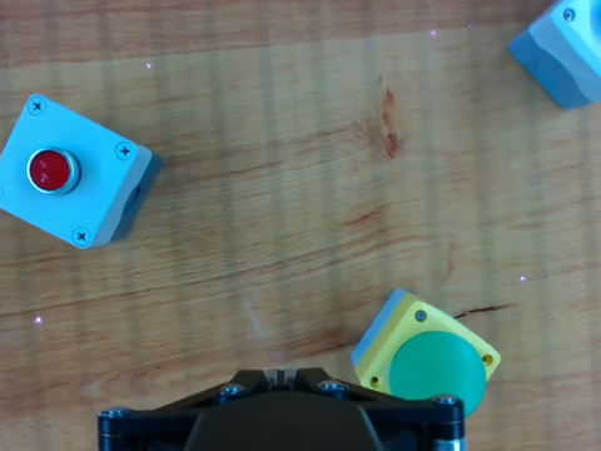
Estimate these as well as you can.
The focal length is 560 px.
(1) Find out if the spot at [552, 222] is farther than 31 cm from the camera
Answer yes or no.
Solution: Yes.
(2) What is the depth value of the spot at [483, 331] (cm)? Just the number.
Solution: 44.9
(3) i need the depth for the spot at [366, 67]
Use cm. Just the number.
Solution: 43.8
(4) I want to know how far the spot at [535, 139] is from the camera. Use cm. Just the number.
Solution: 44.4
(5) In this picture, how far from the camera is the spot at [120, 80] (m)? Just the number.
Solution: 0.431
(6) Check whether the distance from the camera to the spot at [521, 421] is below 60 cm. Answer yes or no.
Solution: Yes.
